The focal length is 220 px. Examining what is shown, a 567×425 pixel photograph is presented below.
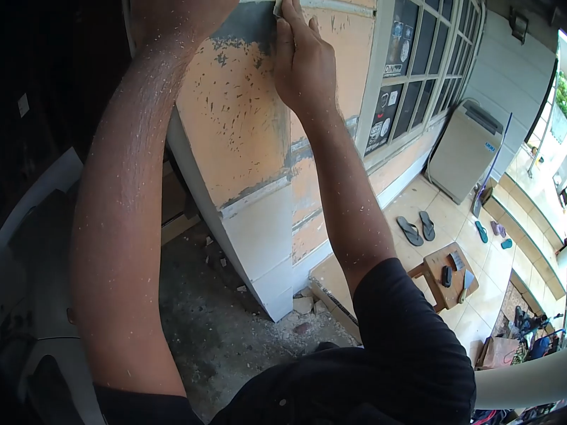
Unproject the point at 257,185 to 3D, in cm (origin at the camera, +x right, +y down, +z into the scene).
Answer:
(-4.5, -4.8, 38.1)

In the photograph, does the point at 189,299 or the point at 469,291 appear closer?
the point at 469,291

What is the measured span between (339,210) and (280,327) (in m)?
1.364

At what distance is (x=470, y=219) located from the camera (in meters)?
1.534

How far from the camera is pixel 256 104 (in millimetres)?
268

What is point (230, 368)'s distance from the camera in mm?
1171

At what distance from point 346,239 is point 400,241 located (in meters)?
1.420

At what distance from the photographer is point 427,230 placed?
4.810ft

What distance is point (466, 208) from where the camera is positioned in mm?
1603

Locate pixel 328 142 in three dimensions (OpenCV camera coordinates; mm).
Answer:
(53, -83, 243)

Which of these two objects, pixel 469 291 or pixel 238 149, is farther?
pixel 469 291

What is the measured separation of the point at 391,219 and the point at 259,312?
4.108 ft

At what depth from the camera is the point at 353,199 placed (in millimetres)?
273

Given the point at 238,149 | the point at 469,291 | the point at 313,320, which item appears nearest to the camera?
the point at 238,149

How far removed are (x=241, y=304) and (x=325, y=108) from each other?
151.6 cm

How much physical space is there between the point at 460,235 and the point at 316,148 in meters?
1.980

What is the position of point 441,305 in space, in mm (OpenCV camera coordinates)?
(737, 443, 749)

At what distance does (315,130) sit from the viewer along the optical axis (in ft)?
0.786

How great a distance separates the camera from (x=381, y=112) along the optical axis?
26.60 inches

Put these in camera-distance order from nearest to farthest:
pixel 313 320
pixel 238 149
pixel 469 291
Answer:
pixel 238 149 → pixel 469 291 → pixel 313 320

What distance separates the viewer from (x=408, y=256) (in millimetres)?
1368

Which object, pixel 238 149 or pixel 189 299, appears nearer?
pixel 238 149

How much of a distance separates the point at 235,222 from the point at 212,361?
1353mm
